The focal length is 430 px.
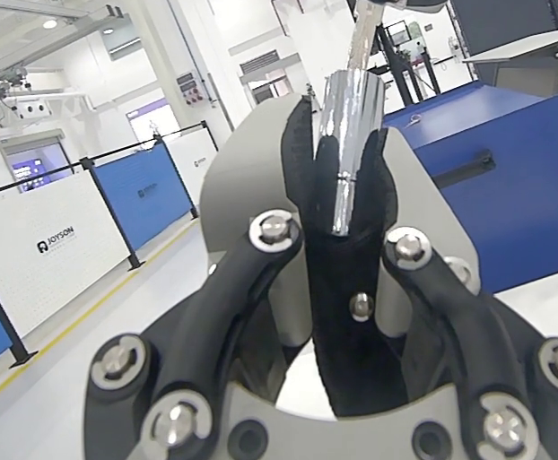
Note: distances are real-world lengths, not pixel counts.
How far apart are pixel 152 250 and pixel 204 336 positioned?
198.86 inches

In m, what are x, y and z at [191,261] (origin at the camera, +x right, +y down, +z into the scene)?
(-0.737, 0.253, 3.945)

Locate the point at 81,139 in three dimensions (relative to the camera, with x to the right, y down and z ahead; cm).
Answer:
(-277.9, -127.7, 631.0)

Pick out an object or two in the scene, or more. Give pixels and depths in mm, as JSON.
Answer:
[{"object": "shiny silver cylinder lock", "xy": [353, 116], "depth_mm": 120}]

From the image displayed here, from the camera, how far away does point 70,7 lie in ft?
17.855

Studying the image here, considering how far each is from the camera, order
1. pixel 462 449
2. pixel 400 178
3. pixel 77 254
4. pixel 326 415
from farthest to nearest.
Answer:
pixel 77 254, pixel 326 415, pixel 400 178, pixel 462 449

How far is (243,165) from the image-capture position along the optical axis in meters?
0.108

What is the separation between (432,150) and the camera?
1.989ft

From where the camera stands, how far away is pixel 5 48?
18.893 feet

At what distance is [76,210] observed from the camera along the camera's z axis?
4.107 meters

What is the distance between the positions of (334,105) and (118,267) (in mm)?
4771

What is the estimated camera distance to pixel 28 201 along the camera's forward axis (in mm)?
3682

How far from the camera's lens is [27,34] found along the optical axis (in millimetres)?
5670

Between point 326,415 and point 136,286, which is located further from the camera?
point 136,286

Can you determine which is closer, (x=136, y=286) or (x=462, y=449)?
(x=462, y=449)

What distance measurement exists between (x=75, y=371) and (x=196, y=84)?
4414 millimetres

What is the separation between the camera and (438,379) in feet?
0.260

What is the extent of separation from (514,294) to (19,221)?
3.775 m
